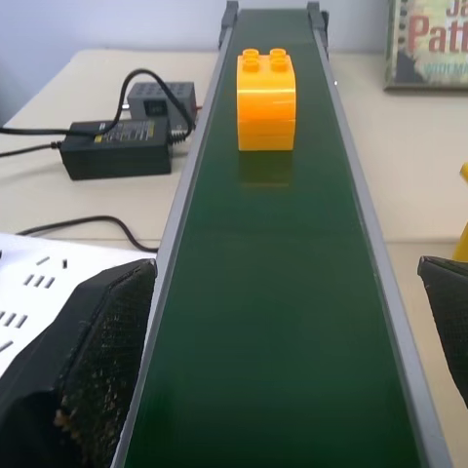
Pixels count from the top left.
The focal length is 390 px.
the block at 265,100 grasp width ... 3.1 centimeters
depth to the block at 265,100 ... 19.7 centimeters
